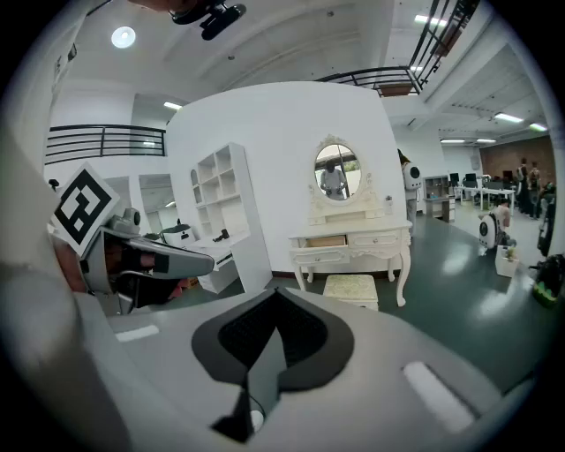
(1) Which has more distance from the camera: the surface at (167, 153) or the open drawer at (323, 253)?
Solution: the surface at (167, 153)
(2) What's the depth of the surface at (249, 204) in this frame?
Solution: 1.61 meters
(3) How much more remote from the camera is the surface at (199, 194) than the surface at (397, 241)?
Solution: 1.03 meters
(4) What's farther from the viewpoint: the surface at (322, 257) or the surface at (184, 140)?
Solution: the surface at (184, 140)
